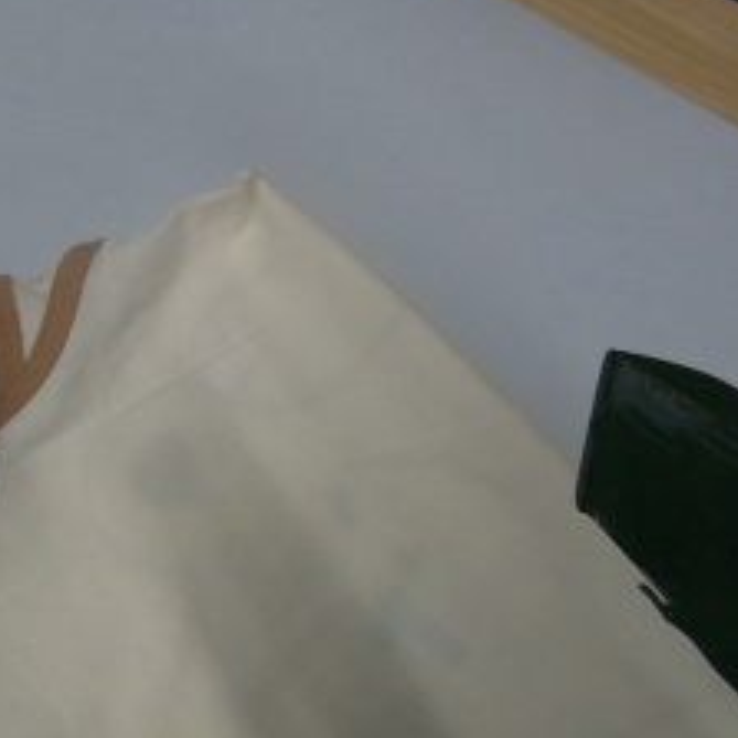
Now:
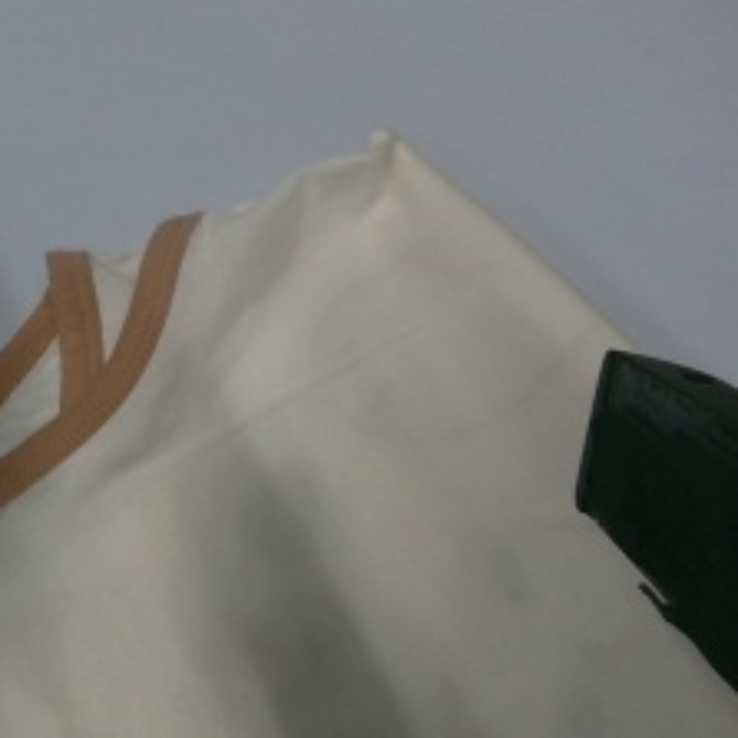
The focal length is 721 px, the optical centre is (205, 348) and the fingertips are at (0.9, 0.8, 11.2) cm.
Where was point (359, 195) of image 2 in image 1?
[231, 221]
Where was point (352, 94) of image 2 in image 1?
[223, 141]
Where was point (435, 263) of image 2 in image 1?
[290, 273]
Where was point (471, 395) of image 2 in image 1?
[316, 373]
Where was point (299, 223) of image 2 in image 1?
[182, 245]
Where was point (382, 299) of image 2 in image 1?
[248, 303]
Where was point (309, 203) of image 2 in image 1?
[190, 229]
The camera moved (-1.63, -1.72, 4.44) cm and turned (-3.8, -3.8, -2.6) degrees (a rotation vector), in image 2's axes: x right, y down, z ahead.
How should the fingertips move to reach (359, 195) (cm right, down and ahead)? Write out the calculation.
Same point in image 1: (231, 221)
Lens distortion: small
With the camera's turn undone = (231, 221) rotated by (3.8, 3.8, 2.6) degrees = (287, 173)
Parallax in x = 287 - 359 = -72 px
Pixels from centre = 287 - 205 = 82 px
Depth = (focal length * move right - pixels from centre * move ahead) / parallax = (721 * (-1.63) - 82 * 4.44) / (-72) = (-1175.23 - 364.08) / (-72) = -1539.31 / (-72) = 21.4 cm
Right of the camera = (x - centre x) * depth / focal length = (359 - 205) * 21.4 / 721 = 4.6 cm
Down from the camera = (y - centre y) * depth / focal length = (195 - 348) * 21.4 / 721 = -4.5 cm
Offset = (right, down, depth) - fingertips = (4.6, -4.5, 21.4) - (0.9, 0.8, 11.2) = (3.7, -5.3, 10.2) cm
If I closed now, would that point be between the fingertips? no
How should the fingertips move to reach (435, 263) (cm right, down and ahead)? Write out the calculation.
Same point in image 1: (290, 273)
Lens distortion: small
With the camera's turn undone = (290, 273) rotated by (3.8, 3.8, 2.6) degrees = (344, 228)
Parallax in x = 344 - 435 = -91 px
Pixels from centre = 344 - 205 = 139 px
Depth = (focal length * move right - pixels from centre * move ahead) / parallax = (721 * (-1.63) - 139 * 4.44) / (-91) = (-1175.23 - 617.16) / (-91) = -1792.39 / (-91) = 19.7 cm
Right of the camera = (x - centre x) * depth / focal length = (435 - 205) * 19.7 / 721 = 6.3 cm
Down from the camera = (y - centre y) * depth / focal length = (263 - 348) * 19.7 / 721 = -2.3 cm
Offset = (right, down, depth) - fingertips = (6.3, -2.3, 19.7) - (0.9, 0.8, 11.2) = (5.4, -3.1, 8.5) cm
If I closed now, would that point be between the fingertips? no
